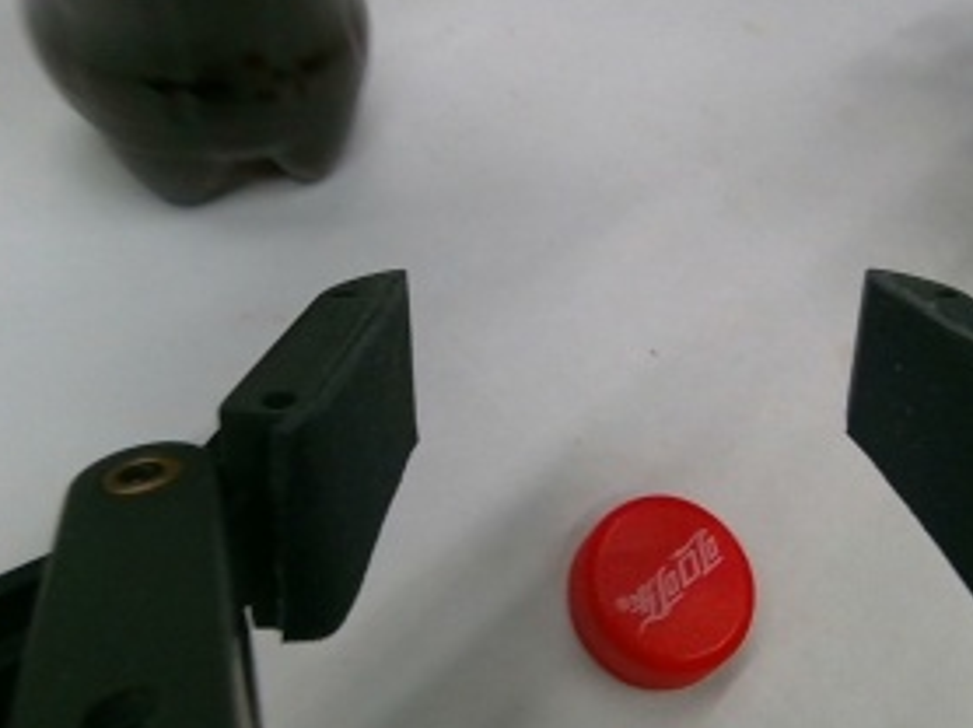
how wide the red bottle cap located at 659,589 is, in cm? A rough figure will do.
3 centimetres

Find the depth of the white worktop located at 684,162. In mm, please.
206 millimetres

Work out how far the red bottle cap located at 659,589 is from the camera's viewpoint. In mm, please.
126 millimetres

